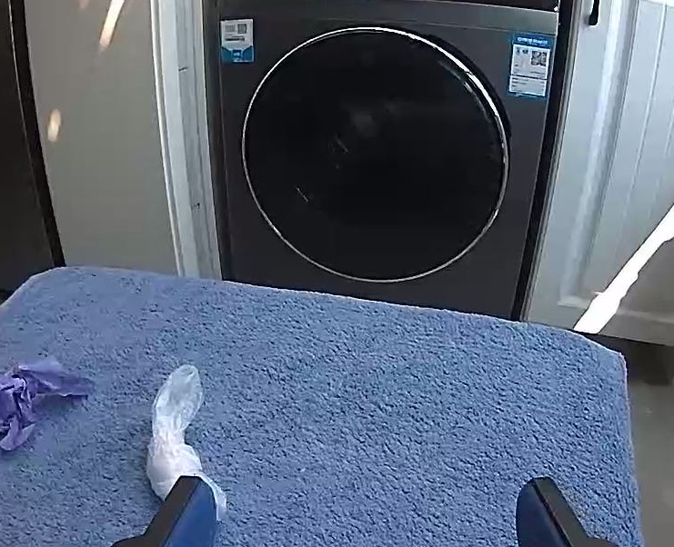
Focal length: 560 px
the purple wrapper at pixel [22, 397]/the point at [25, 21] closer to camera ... the purple wrapper at pixel [22, 397]
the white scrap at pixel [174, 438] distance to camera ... 33 centimetres
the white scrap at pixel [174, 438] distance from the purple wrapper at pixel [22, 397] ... 14 centimetres
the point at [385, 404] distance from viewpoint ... 39 centimetres
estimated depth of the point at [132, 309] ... 50 centimetres
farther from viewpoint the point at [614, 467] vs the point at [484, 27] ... the point at [484, 27]
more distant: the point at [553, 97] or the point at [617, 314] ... the point at [617, 314]
